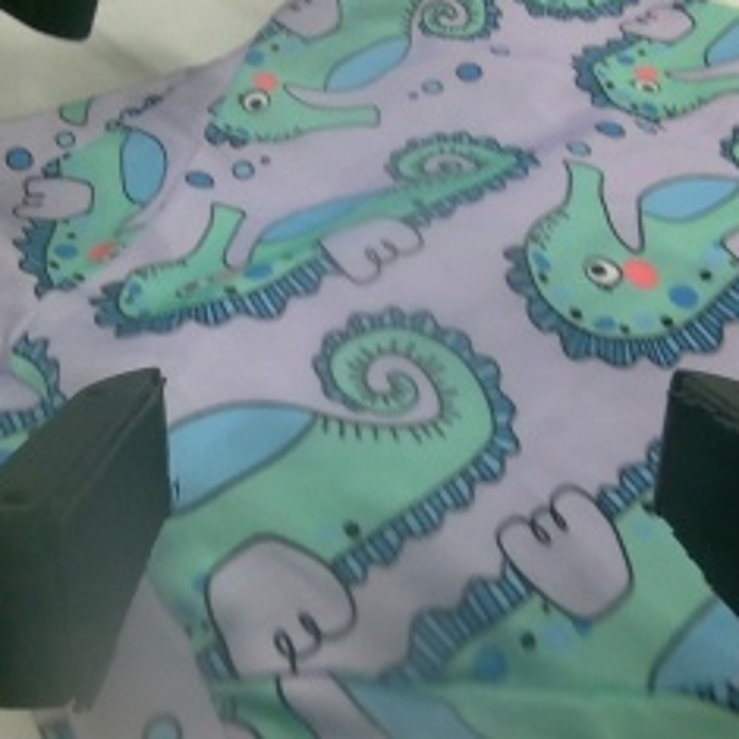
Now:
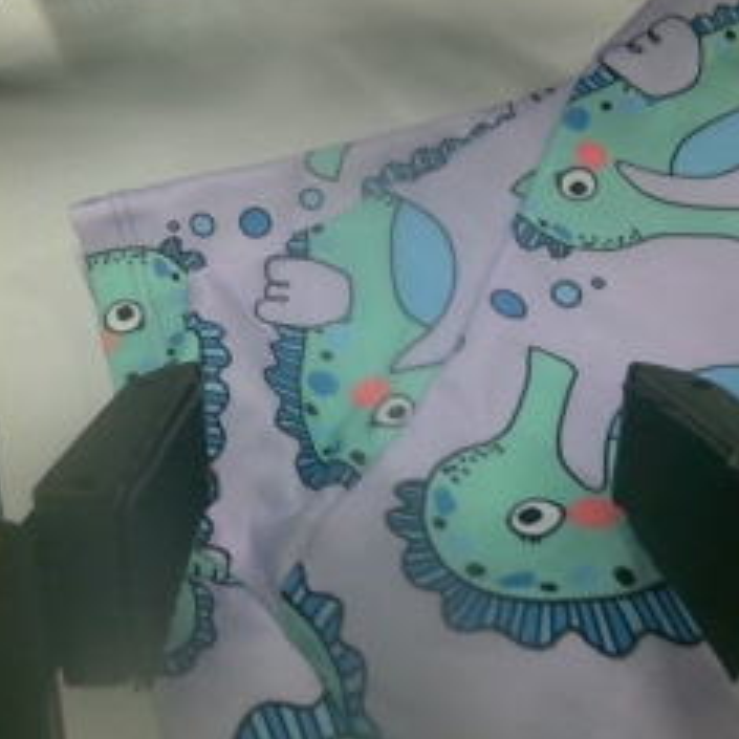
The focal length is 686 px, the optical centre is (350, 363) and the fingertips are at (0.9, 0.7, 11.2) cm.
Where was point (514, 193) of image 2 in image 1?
[209, 111]
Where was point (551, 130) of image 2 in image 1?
[237, 68]
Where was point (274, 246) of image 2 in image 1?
[32, 171]
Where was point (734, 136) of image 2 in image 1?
[369, 62]
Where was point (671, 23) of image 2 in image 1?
out of view
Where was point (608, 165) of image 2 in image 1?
[278, 87]
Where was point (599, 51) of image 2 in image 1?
[272, 14]
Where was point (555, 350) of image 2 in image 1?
[231, 203]
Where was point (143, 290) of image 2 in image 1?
out of view
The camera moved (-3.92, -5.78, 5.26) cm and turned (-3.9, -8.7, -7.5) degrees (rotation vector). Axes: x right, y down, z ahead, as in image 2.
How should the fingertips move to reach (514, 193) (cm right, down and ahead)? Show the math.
Match in image 1: (209, 111)
Lens distortion: small
Corrected for the turn = (209, 111) rotated by (3.9, 8.7, 7.5) degrees = (350, 51)
Shift in x = 350 − 514 = -164 px
Pixels from centre = 350 − 350 = 0 px
Depth = (focal length × move right − pixels from centre × move ahead) / shift = (686 × (-3.92) − 0 × 5.26) / (-164) = (-2689.12 − 0) / (-164) = -2689.12 / (-164) = 16.4 cm
Right of the camera = (x − centre x) × depth / focal length = (514 − 350) × 16.4 / 686 = 3.9 cm
Down from the camera = (y − centre y) × depth / focal length = (193 − 363) × 16.4 / 686 = -4.1 cm
From the fingertips = (right, down, depth) − fingertips = (3.9, -4.1, 16.4) − (0.9, 0.7, 11.2) = (3.0, -4.8, 5.2) cm
Between the fingers? no
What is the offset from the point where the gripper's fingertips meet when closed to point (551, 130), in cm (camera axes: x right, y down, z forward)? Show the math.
Match in image 1: (237, 68)
Lens distortion: small
Corrected for the turn = (237, 68) rotated by (3.9, 8.7, 7.5) degrees = (383, 8)
Shift in x = 383 − 551 = -168 px
Pixels from centre = 383 − 350 = 33 px
Depth = (focal length × move right − pixels from centre × move ahead) / shift = (686 × (-3.92) − 33 × 5.26) / (-168) = (-2689.12 − 173.58) / (-168) = -2862.7 / (-168) = 17.0 cm
Right of the camera = (x − centre x) × depth / focal length = (551 − 350) × 17.0 / 686 = 5.0 cm
Down from the camera = (y − centre y) × depth / focal length = (130 − 363) × 17.0 / 686 = -5.8 cm
From the fingertips = (right, down, depth) − fingertips = (5.0, -5.8, 17.0) − (0.9, 0.7, 11.2) = (4.1, -6.5, 5.8) cm
Between the fingers? no
